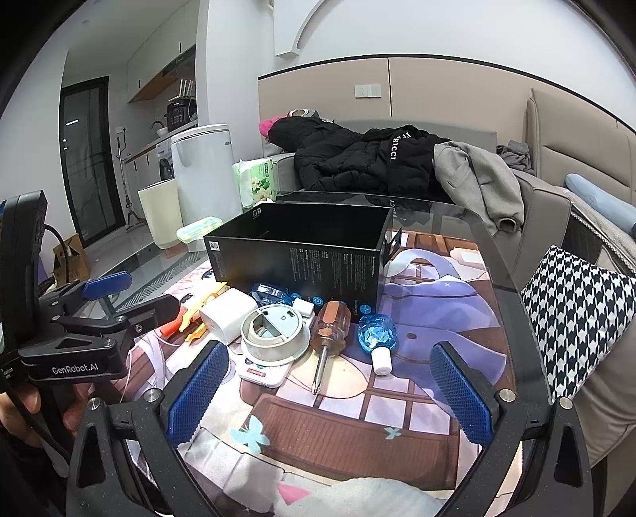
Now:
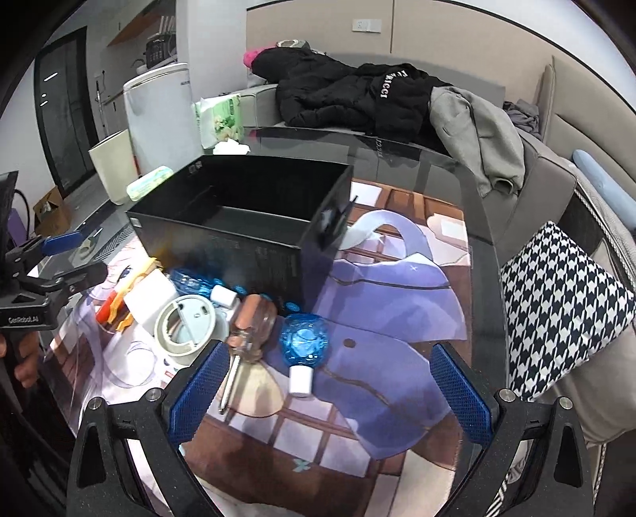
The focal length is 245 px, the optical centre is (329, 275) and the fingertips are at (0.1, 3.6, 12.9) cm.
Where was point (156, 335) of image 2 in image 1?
[243, 335]
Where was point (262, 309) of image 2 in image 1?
[342, 311]
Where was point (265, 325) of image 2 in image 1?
[345, 324]
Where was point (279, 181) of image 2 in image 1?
[333, 222]
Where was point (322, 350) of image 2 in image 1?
[394, 337]
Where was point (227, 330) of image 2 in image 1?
[308, 332]
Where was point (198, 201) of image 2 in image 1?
[268, 234]
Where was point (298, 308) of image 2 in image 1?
[370, 310]
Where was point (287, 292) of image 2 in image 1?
[363, 294]
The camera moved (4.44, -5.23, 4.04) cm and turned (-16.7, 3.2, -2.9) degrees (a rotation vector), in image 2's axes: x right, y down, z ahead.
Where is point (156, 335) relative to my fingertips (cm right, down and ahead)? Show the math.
Same point in image 1: (243, 335)
Lens distortion: too large to triangulate
Estimated depth ~ 13.5 cm
Right of the camera ~ -12.0 cm
Down from the camera ~ 4.2 cm
From the fingertips = (right, down, depth) - fingertips = (-12.0, 4.2, 13.5) - (0.1, 3.6, 12.9) = (-12.1, 0.6, 0.6) cm
Between the fingers? no
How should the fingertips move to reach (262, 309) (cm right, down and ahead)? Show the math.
Same point in image 1: (342, 311)
Lens distortion: small
With the camera's turn undone = (342, 311) rotated by (16.7, -3.2, 2.9) degrees = (328, 239)
Shift in y = 239 - 309 = -70 px
Pixels from centre = 239 - 275 = -36 px
Depth = (focal length * move down - pixels from centre * move ahead) / shift = (245 * (-5.23) - (-36) * 4.04) / (-70) = (-1281.35 - (-145.44)) / (-70) = -1135.91 / (-70) = 16.2 cm
Right of the camera = (x - centre x) * depth / focal length = (262 - 329) * 16.2 / 245 = -4.4 cm
Down from the camera = (y - centre y) * depth / focal length = (309 - 275) * 16.2 / 245 = 2.2 cm
From the fingertips = (right, down, depth) - fingertips = (-4.4, 2.2, 16.2) - (0.1, 3.6, 12.9) = (-4.5, -1.4, 3.3) cm
Between the fingers? no
